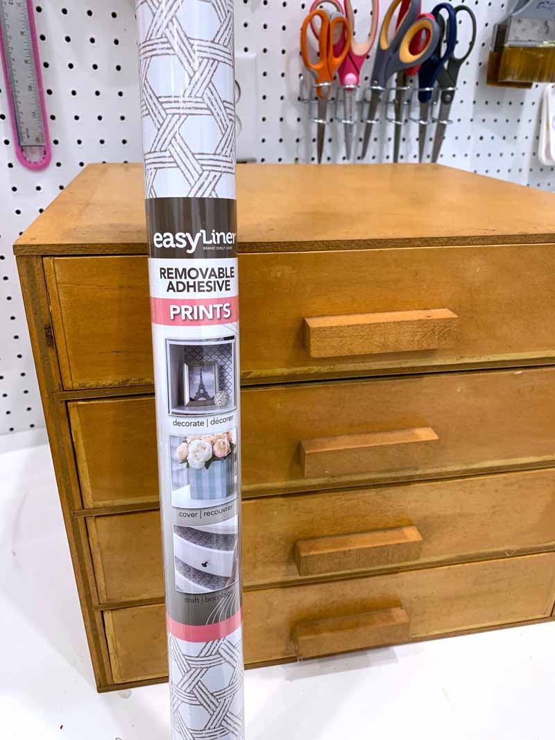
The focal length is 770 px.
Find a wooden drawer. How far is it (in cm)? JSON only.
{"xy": [116, 451], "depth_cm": 66.5}
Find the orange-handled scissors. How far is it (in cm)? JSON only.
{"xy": [324, 62], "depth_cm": 94.2}
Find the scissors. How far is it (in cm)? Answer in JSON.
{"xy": [451, 85], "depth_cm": 99.4}
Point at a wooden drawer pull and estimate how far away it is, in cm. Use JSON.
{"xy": [379, 332], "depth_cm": 64.7}
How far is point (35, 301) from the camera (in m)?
0.596
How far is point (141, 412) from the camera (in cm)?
65.8
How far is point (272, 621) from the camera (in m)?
0.779
